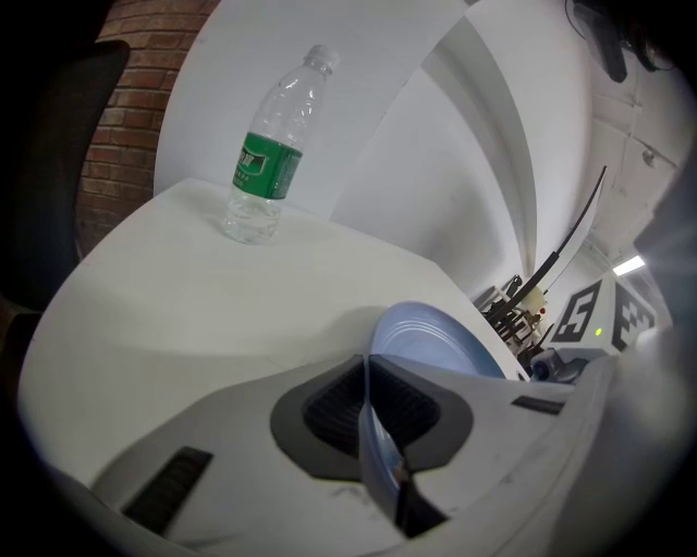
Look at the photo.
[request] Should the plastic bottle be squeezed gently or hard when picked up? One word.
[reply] Gently
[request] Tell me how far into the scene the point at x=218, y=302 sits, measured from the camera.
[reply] 11.6 centimetres
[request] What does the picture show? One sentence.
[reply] A fisheye view of a gripper holding a plate at a white table, with a plastic bottle standing nearby and a brick wall behind.
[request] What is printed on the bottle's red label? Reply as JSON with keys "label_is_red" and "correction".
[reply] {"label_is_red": false, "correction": "The bottle's label is green, not red."}
